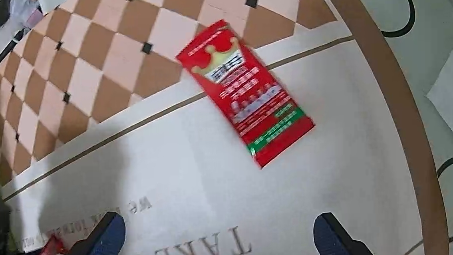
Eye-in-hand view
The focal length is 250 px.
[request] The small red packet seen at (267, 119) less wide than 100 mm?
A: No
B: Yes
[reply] B: Yes
